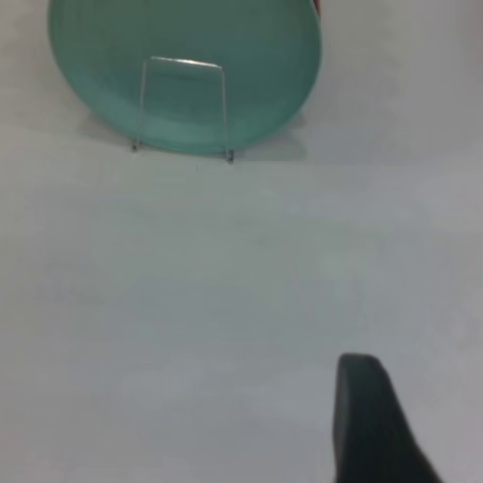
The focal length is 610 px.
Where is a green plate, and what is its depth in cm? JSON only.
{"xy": [264, 42], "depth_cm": 51.4}
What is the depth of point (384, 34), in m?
0.63
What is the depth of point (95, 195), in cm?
51.1
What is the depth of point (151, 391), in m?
0.43
